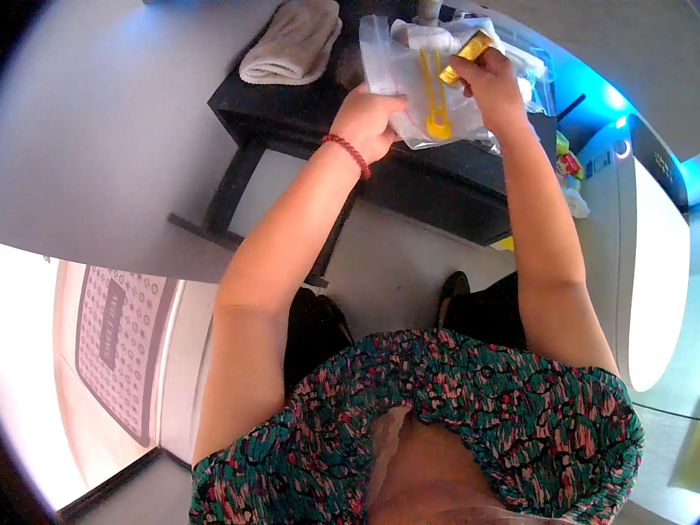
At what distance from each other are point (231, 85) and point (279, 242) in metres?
0.36

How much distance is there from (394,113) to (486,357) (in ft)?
0.93

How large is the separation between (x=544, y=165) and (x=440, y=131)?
121 mm

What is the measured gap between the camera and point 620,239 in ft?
1.13

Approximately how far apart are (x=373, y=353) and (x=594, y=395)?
8.93 inches

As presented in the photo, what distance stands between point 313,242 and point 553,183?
0.869ft

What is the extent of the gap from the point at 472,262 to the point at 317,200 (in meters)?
0.60

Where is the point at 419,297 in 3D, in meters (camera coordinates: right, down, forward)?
(0.190, 0.096, 0.720)

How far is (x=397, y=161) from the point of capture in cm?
70.2

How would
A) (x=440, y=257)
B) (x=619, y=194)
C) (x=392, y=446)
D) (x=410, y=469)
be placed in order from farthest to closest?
(x=440, y=257) > (x=619, y=194) > (x=392, y=446) > (x=410, y=469)

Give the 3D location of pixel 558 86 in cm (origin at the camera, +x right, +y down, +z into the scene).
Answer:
(50.3, -44.1, 40.6)

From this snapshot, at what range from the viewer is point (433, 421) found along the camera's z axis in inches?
7.55

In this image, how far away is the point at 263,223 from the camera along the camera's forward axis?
24.9cm

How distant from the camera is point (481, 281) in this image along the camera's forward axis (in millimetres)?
695

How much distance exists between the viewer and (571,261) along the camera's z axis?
0.735 feet

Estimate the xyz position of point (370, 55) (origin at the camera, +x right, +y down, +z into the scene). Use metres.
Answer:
(0.017, -0.246, 0.250)

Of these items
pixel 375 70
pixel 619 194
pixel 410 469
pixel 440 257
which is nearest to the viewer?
pixel 410 469

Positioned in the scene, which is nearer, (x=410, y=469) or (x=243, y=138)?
(x=410, y=469)

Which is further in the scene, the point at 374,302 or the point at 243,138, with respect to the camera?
the point at 374,302

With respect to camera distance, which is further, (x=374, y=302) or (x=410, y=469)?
(x=374, y=302)

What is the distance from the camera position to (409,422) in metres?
0.20

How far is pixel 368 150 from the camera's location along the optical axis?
0.25 metres

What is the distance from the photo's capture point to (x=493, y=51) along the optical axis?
0.20 m
